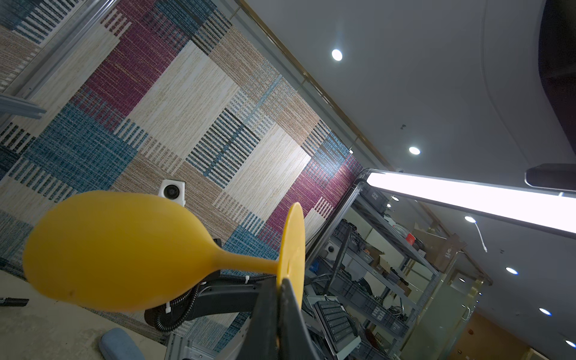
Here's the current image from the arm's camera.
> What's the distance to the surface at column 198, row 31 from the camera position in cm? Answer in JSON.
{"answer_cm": 64.5}
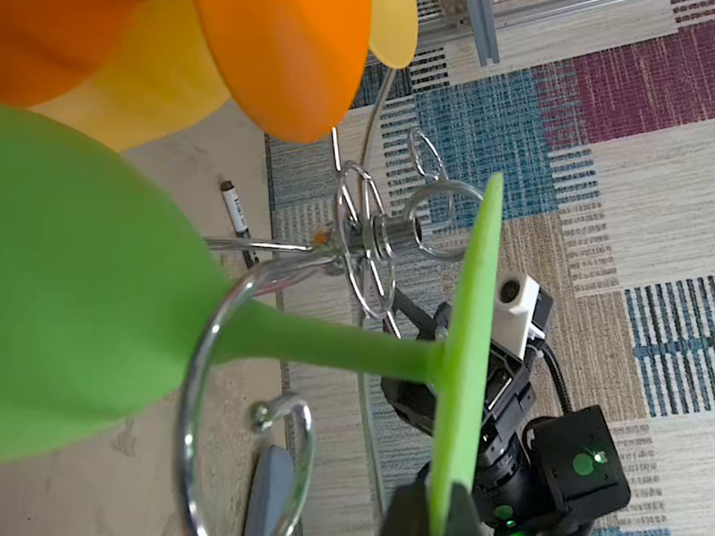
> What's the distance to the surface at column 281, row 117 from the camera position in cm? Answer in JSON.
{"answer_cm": 12.4}
